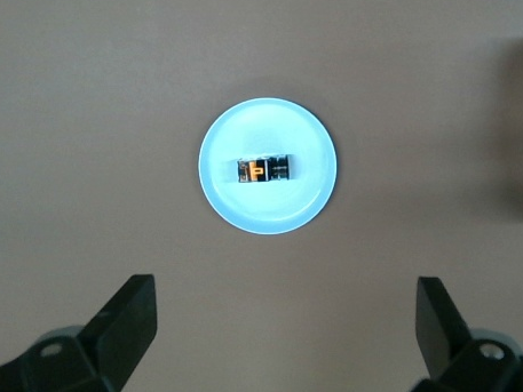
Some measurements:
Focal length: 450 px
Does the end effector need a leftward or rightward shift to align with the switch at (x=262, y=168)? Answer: left
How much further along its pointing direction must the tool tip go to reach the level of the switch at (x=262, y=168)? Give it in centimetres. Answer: 41.3 centimetres
